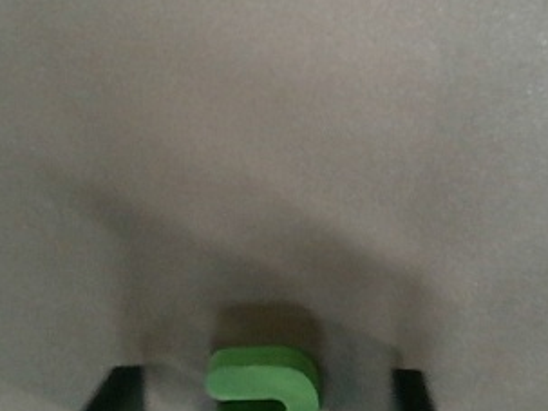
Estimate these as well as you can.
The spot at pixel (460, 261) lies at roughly 14.5 centimetres from the camera.
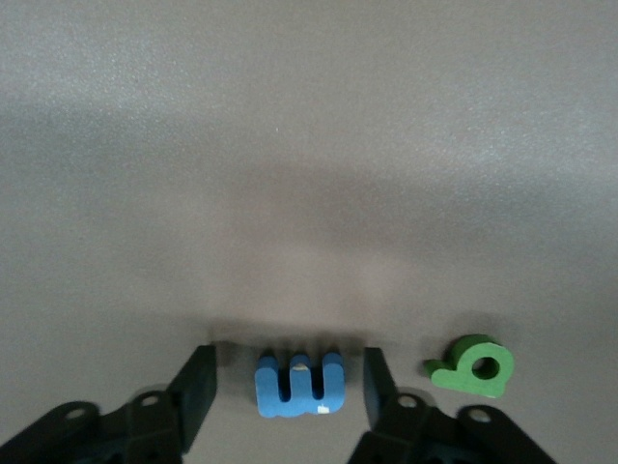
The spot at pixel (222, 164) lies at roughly 13.7 centimetres from the camera.
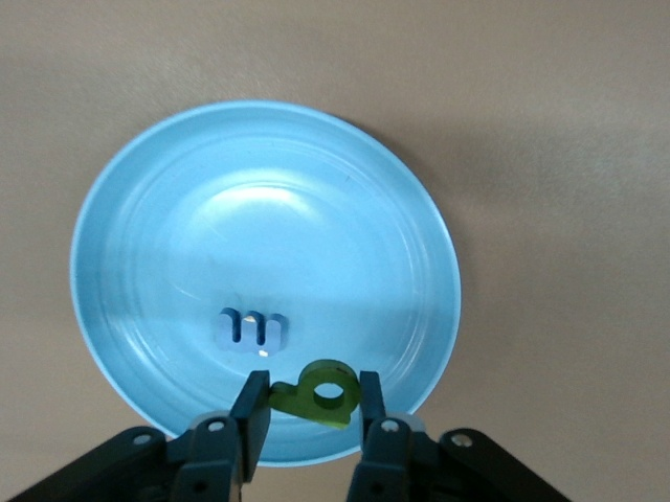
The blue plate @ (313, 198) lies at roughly 20.9 centimetres from the camera.
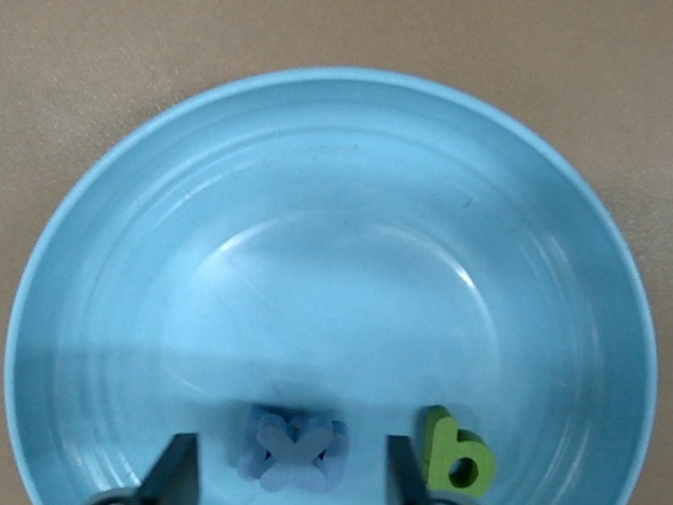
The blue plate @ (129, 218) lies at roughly 16.1 centimetres from the camera.
